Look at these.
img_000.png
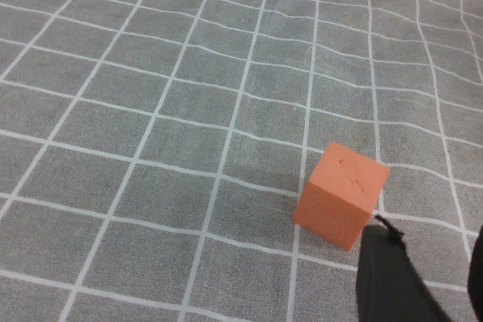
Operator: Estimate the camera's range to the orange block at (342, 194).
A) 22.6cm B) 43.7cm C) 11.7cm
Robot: A) 22.6cm
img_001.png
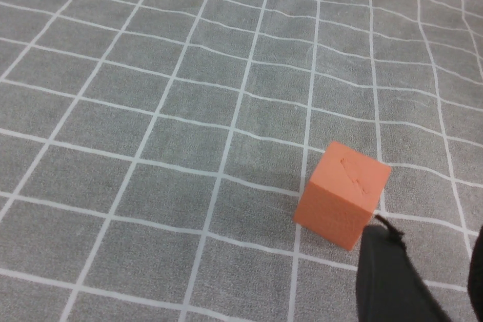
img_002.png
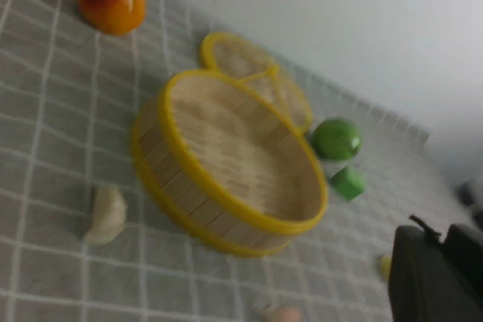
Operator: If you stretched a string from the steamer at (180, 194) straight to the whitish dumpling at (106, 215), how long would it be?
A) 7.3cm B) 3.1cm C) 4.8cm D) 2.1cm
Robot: A) 7.3cm
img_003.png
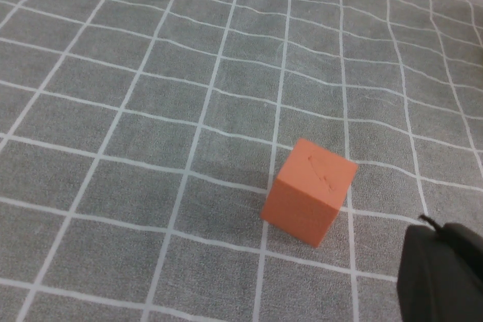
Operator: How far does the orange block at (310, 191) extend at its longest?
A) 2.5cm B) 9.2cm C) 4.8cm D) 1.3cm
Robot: C) 4.8cm
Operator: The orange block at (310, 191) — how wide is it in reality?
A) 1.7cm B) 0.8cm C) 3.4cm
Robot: C) 3.4cm
